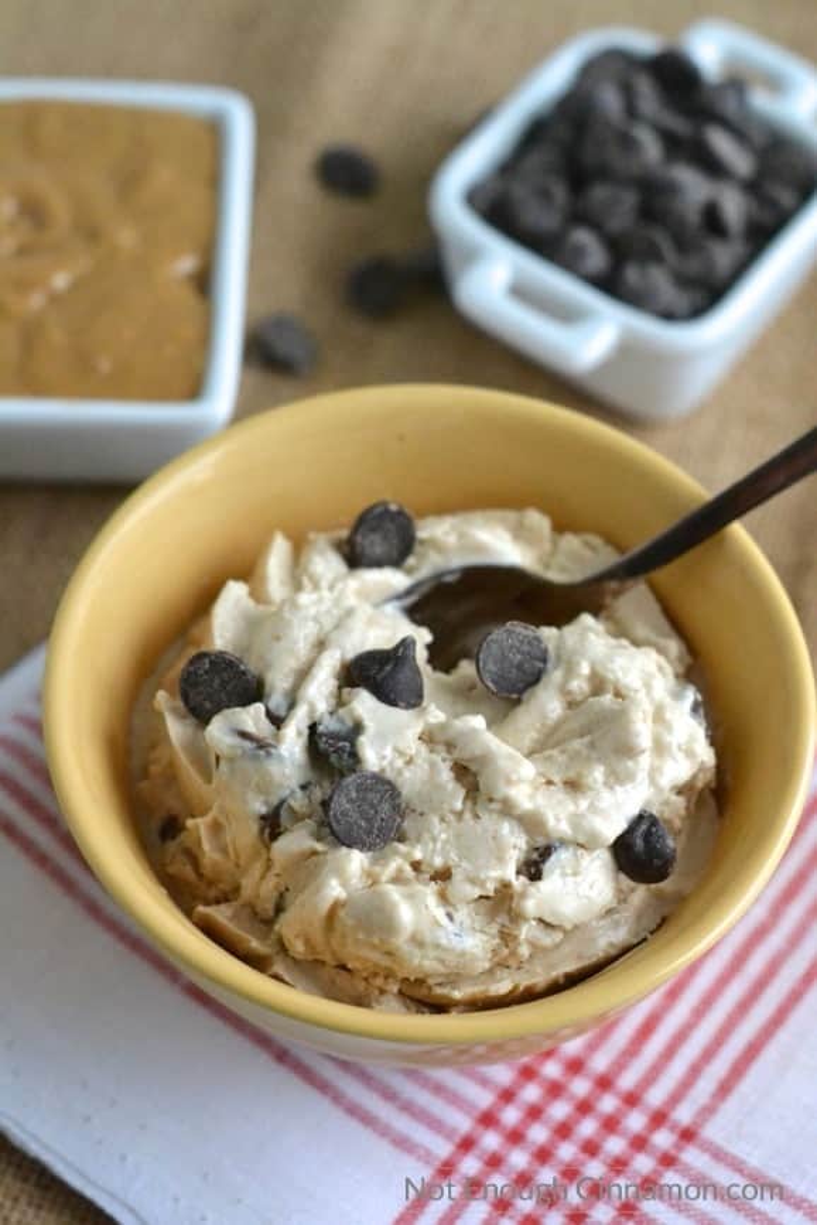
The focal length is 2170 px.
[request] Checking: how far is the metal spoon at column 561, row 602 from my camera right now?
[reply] 325 millimetres
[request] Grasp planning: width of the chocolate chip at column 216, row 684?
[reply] 11 millimetres
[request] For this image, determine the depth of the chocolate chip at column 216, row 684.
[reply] 300 millimetres
